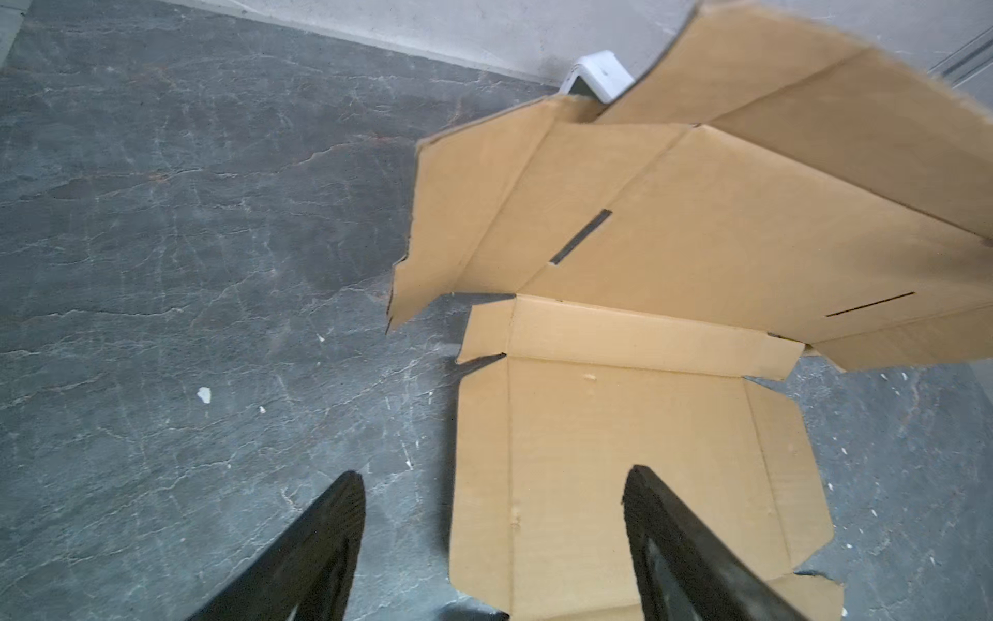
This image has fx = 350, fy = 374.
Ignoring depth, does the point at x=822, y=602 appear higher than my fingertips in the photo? No.
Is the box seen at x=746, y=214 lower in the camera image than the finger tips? No.
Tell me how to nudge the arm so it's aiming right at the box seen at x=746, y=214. 121 millimeters right, 45 millimeters up.
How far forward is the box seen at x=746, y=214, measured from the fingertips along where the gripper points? ~100 millimeters.
